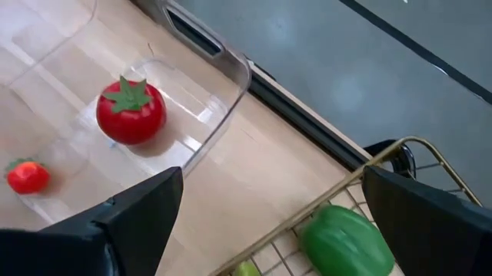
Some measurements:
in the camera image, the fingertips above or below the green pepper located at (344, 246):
above
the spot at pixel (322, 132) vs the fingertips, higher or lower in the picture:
higher
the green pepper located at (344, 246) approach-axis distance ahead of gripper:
3 inches
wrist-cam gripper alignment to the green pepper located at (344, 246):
3 inches to the right and 5 inches down
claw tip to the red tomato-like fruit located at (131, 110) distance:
7 inches
